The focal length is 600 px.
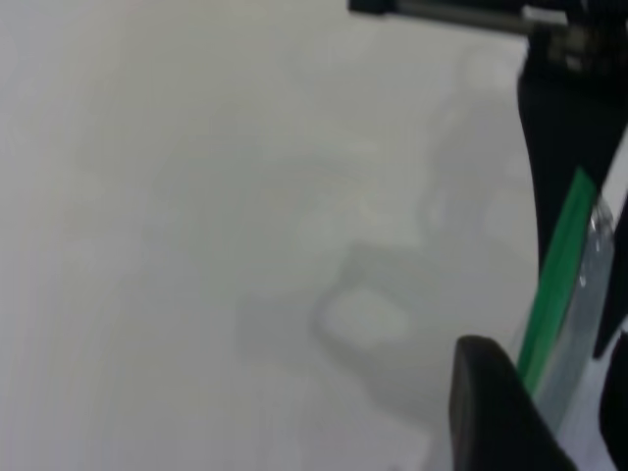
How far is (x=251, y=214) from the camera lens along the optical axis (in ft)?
1.05

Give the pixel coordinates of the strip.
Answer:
(554,285)

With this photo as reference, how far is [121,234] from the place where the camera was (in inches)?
12.81

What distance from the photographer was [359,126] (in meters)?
0.34

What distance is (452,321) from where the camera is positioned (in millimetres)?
281

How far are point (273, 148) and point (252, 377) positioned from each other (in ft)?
0.42

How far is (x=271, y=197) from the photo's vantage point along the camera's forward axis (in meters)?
0.32

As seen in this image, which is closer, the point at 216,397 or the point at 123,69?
the point at 216,397

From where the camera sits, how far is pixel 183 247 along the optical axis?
318 millimetres

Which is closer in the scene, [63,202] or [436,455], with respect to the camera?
[436,455]

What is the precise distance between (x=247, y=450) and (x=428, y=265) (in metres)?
0.12

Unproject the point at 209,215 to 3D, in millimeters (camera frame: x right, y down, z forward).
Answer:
(-60, -15, 324)

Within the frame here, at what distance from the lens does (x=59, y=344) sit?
302 millimetres

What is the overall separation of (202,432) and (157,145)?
16.5 centimetres

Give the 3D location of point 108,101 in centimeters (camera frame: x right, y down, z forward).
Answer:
(-12.8, -8.5, 36.6)

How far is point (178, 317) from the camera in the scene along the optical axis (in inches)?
11.85

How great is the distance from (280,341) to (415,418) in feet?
0.24

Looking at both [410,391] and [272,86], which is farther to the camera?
[272,86]
